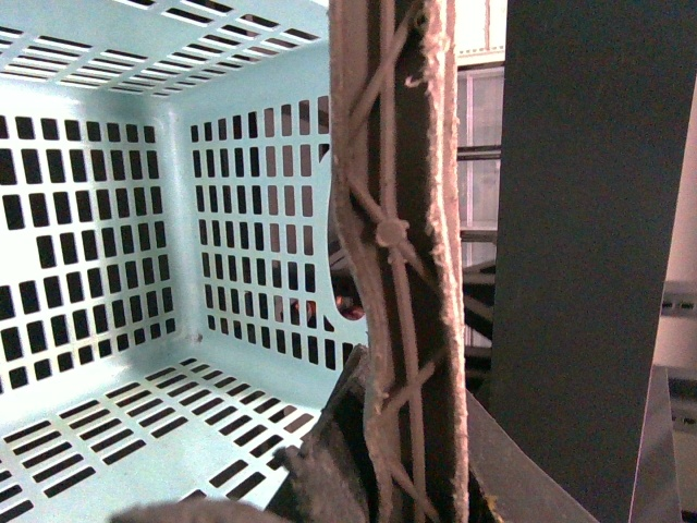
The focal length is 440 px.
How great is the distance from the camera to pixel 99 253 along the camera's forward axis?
12.41 inches

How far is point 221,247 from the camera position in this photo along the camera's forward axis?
0.354 meters

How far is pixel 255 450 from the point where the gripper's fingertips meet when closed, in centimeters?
20.6

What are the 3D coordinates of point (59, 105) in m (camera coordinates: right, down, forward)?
(-0.187, -0.105, 0.280)

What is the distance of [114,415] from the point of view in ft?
0.976

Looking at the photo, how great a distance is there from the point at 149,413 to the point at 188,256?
13.0 cm

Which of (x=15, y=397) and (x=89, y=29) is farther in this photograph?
(x=15, y=397)

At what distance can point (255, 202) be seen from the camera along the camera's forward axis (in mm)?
326

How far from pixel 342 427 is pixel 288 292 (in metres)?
0.256

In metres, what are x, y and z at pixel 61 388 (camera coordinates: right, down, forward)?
(-0.203, 0.086, 0.305)

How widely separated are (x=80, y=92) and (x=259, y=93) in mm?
119

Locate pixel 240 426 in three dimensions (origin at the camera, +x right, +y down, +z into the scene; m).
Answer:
(-0.073, 0.108, 0.292)

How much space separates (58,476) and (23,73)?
23.3 cm

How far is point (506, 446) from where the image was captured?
0.069 meters

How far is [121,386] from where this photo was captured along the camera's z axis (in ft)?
1.089

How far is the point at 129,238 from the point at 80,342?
0.084 meters

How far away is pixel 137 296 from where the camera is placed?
0.343 m

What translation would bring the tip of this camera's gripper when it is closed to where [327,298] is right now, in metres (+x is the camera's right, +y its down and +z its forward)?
(-0.023, 0.000, 0.205)

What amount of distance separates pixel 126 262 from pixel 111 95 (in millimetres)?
121

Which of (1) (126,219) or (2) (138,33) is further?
(1) (126,219)

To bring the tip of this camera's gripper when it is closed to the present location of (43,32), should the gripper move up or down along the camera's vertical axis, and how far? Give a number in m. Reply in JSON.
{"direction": "up", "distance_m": 0.129}

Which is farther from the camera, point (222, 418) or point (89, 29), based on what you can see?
point (222, 418)

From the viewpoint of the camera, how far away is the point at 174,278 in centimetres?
36.7

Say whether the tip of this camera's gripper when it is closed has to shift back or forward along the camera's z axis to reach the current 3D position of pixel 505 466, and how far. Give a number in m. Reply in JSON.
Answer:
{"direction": "back", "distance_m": 0.034}

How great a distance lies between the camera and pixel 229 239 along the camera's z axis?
347 mm
